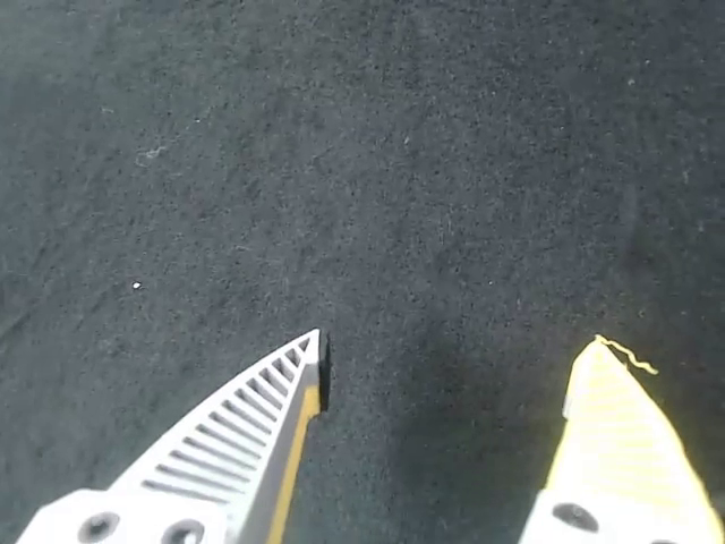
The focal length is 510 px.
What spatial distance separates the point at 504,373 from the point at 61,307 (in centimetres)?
14.9

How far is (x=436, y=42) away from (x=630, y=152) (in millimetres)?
74

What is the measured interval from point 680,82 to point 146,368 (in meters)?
0.191

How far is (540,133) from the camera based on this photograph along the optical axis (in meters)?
0.164

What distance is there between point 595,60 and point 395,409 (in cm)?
12.8

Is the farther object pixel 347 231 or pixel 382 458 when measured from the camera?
pixel 347 231

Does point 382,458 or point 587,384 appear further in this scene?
point 382,458

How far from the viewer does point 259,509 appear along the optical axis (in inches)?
3.24

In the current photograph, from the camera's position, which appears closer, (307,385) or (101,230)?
(307,385)

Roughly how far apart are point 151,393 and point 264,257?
56 millimetres

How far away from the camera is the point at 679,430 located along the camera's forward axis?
135 mm

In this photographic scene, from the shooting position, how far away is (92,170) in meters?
0.194

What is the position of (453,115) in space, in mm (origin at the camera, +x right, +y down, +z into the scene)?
(34, -50, 172)

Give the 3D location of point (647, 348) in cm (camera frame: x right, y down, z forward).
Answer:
(8.1, 2.3, 14.1)

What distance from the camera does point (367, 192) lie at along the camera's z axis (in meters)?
0.170

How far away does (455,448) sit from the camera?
14.4 cm

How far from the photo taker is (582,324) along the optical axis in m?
0.146

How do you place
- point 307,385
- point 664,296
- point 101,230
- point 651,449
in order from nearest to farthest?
point 651,449 < point 307,385 < point 664,296 < point 101,230

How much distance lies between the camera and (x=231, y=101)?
19.0 centimetres

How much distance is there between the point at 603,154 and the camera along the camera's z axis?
0.158 m

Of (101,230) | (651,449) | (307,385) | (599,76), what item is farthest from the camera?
(101,230)

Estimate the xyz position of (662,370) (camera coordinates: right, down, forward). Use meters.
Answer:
(0.084, 0.028, 0.139)

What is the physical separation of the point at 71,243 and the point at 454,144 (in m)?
0.139
